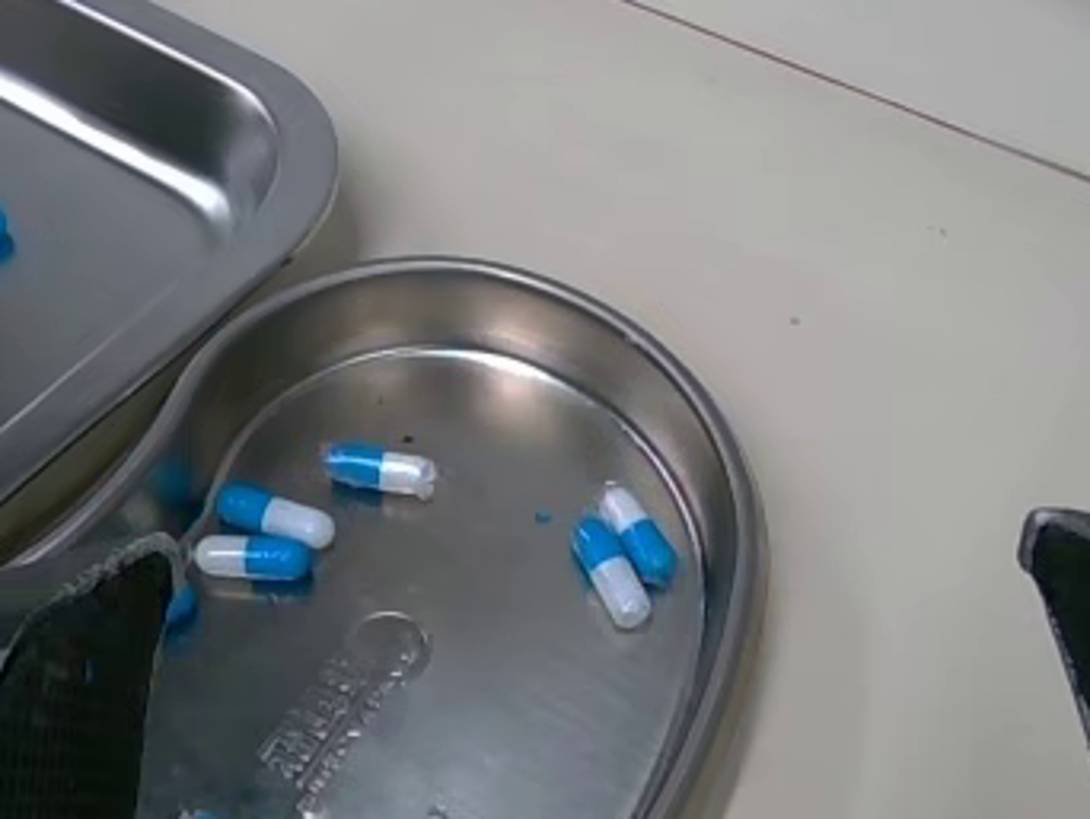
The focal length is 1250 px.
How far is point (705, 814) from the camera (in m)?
0.194
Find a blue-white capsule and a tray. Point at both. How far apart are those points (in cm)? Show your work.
Blue-white capsule: at (253, 511), depth ≈ 22.3 cm
Tray: at (396, 712), depth ≈ 20.5 cm
Difference in the image plane ≈ 4.2 cm
Depth difference = 22.3 - 20.5 = 1.8 cm
Straight-line distance = √(difference in the image plane² + depth difference²) = √(4.2² + 1.8²) = 4.6 cm
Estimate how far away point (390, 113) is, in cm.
29.6
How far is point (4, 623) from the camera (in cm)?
7.5
